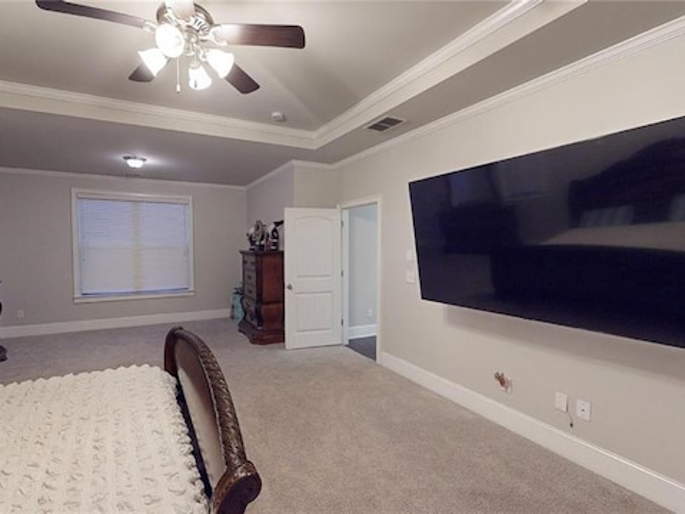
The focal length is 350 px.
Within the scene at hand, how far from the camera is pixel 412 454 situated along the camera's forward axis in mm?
2414

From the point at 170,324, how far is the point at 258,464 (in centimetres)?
443

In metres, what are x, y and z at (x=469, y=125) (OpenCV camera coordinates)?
(1.04, -1.10, 3.09)

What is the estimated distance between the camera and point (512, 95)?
9.00 ft

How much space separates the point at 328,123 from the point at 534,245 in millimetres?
2349

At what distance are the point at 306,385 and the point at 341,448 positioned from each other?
3.56ft

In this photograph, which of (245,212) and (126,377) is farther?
(245,212)

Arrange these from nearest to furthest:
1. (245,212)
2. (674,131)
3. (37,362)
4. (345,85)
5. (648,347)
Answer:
(674,131)
(648,347)
(345,85)
(37,362)
(245,212)

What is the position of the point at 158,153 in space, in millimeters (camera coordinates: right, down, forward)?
(-2279, -1263, 4090)

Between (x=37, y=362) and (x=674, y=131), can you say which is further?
(x=37, y=362)

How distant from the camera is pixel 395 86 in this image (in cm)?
288

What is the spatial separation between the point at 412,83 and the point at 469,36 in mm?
529

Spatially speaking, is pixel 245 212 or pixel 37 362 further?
pixel 245 212

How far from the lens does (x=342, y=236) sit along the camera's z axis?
4917 millimetres

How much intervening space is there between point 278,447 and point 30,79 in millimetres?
3355

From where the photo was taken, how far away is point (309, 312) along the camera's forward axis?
15.6ft

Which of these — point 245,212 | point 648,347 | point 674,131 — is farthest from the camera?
point 245,212

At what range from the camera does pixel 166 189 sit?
19.3ft

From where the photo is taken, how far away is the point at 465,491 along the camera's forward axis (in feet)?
6.86

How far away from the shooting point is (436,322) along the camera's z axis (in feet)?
11.3

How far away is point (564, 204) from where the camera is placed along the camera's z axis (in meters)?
2.19

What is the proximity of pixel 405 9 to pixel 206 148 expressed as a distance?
2.66 m

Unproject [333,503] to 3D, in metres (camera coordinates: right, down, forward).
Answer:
(-0.06, 1.34, 1.92)
